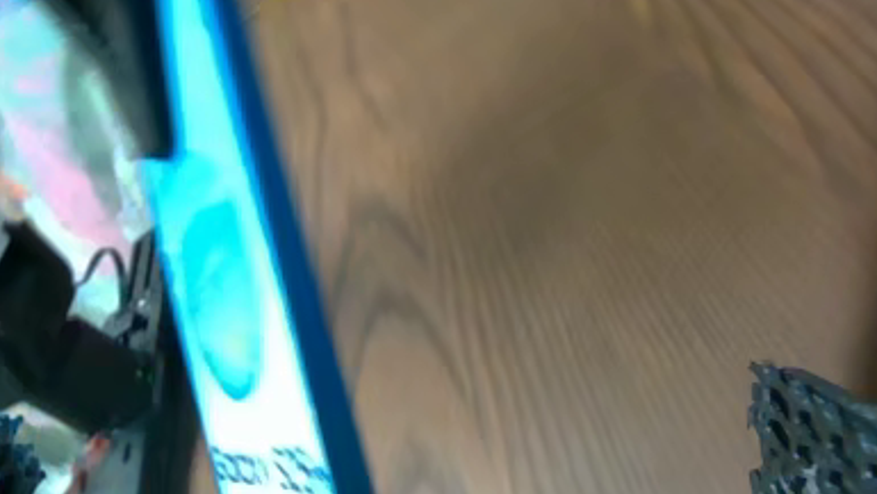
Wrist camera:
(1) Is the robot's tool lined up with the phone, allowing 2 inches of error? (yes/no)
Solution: yes
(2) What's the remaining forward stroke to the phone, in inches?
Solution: 1.3
